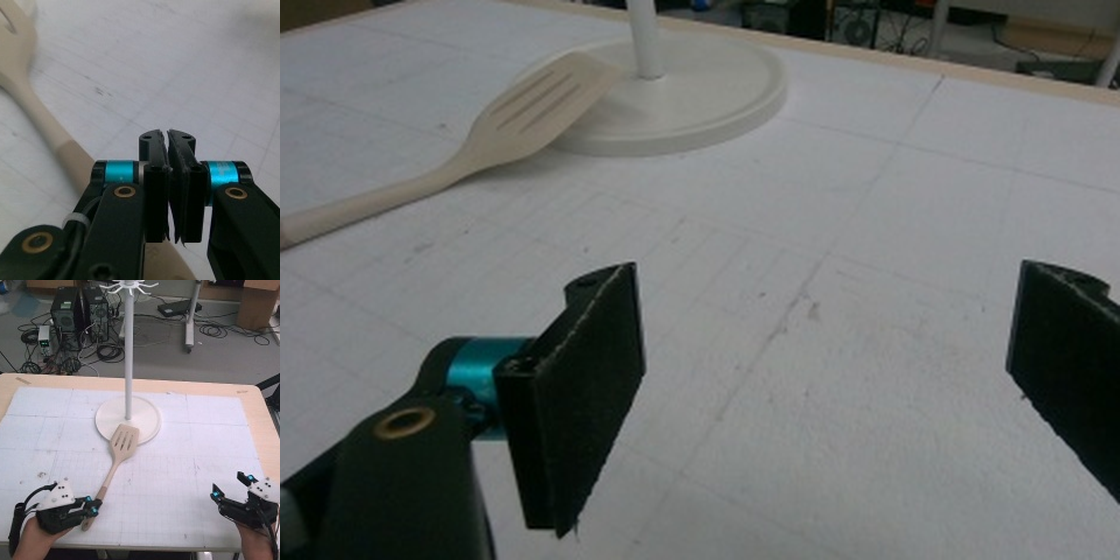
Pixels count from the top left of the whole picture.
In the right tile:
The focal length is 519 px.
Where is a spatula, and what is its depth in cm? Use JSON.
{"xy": [506, 120], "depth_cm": 33.1}
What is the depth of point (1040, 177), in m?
0.307
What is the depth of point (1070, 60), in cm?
213.4
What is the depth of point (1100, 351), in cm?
7.8
